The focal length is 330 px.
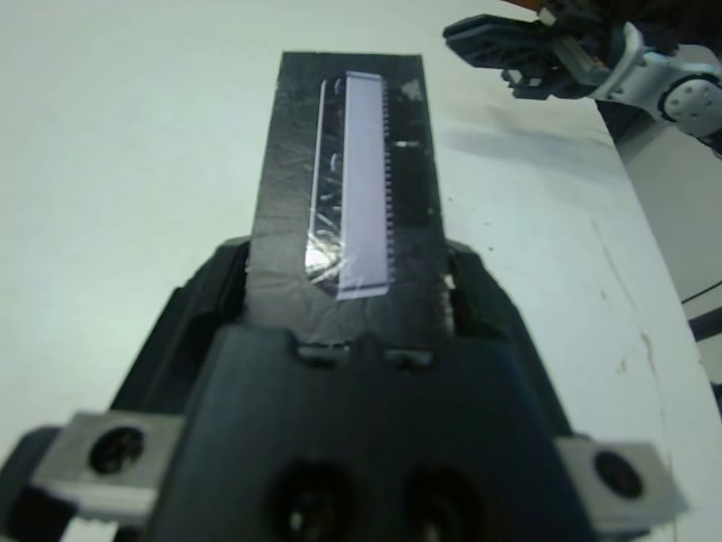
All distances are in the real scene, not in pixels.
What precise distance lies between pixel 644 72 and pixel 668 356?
231 mm

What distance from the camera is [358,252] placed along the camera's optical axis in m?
0.092

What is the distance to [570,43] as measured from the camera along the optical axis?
26.0 cm

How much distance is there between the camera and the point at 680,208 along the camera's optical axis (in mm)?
847

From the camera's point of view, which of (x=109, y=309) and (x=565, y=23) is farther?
(x=565, y=23)

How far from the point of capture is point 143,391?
6.3 cm

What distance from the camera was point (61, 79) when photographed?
0.278 meters

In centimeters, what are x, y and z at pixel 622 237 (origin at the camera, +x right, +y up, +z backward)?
(23.0, 2.9, -27.3)

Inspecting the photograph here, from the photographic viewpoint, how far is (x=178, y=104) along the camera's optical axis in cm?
28.1

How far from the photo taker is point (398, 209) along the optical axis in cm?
9.8

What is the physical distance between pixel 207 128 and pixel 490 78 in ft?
1.150

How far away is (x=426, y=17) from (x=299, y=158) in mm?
557

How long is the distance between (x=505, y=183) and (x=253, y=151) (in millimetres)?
215

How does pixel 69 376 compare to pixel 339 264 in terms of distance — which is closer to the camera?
pixel 339 264

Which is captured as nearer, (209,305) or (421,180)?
(209,305)

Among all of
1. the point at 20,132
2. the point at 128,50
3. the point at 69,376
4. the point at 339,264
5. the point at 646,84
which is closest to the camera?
the point at 339,264

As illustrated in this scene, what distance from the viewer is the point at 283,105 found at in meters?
0.116

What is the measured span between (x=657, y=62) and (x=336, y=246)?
34.6cm

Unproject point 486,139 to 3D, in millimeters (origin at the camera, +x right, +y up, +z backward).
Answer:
(140, 132, -327)

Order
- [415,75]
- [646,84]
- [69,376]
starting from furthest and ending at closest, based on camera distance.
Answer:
[646,84], [69,376], [415,75]

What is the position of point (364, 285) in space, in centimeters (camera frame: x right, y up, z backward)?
(0.5, -0.3, -8.7)

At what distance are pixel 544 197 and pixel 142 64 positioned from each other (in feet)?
1.266

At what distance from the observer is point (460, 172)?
288mm
